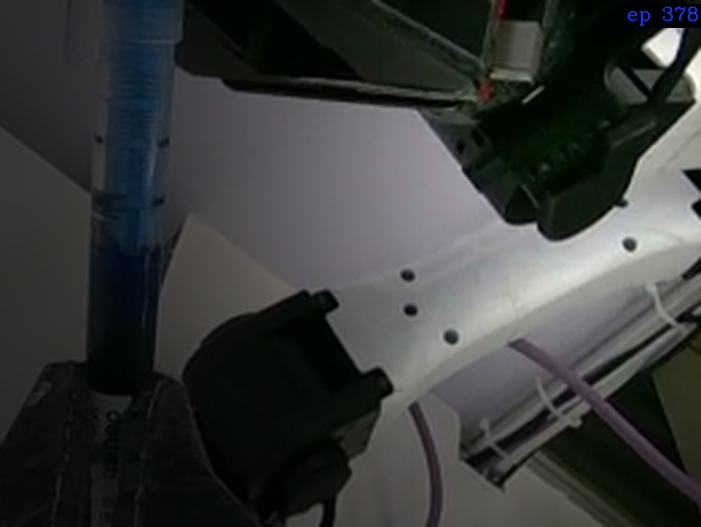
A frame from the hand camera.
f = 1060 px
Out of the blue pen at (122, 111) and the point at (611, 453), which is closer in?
The blue pen at (122, 111).

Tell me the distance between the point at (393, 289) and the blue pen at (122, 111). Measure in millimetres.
~379mm.

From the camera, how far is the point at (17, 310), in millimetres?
~589mm.

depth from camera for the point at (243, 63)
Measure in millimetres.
~185mm.

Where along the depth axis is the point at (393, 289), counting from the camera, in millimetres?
~501mm.

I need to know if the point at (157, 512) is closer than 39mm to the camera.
No.

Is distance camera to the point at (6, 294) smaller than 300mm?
No.

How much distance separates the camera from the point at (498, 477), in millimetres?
~841mm.

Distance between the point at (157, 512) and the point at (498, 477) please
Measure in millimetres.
~774mm.

